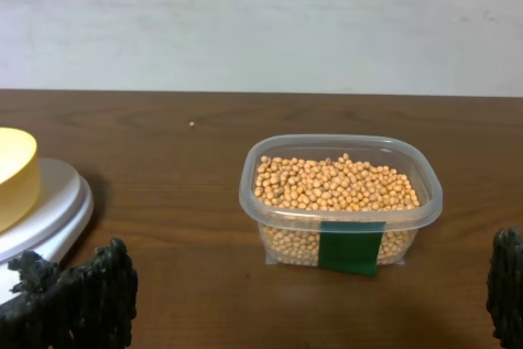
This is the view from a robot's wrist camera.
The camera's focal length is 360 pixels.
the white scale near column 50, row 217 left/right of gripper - Left
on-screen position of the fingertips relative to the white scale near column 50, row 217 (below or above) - Below
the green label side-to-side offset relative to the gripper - Right: 3 centimetres
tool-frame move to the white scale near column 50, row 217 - Left: 21 centimetres, then down: 10 centimetres, then forward: 16 centimetres
